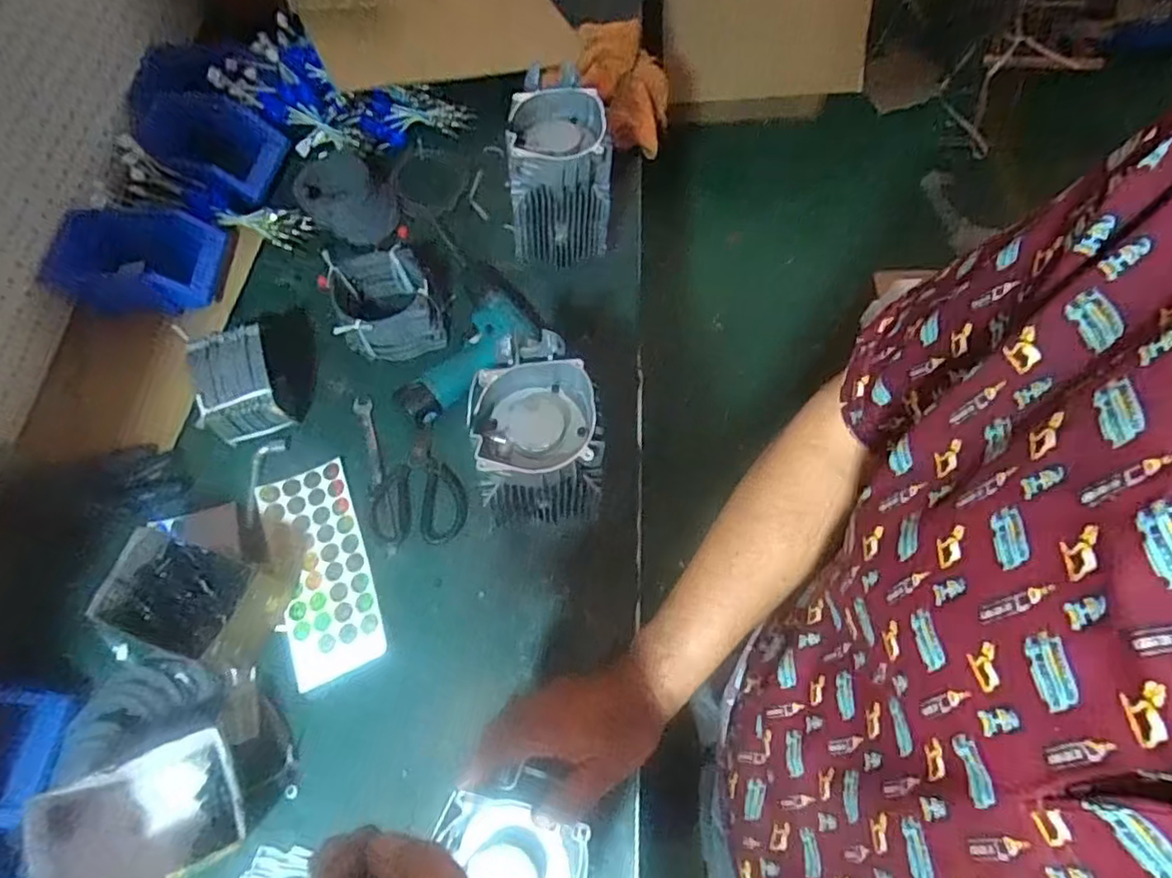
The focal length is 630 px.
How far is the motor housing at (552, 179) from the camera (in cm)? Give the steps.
Opposite edges: (564, 66), (564, 267)
True span ~ 25.9 cm
Span in the image = 267 - 66 = 201 px
Depth = focal length * true span / span in the image = 630 * 25.9 / 201 = 81.2 cm
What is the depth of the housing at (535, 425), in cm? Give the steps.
Opposite edges: (545, 329), (545, 523)
True span ~ 20.6 cm
Span in the image = 523 - 329 = 194 px
Depth = focal length * true span / span in the image = 630 * 20.6 / 194 = 66.9 cm
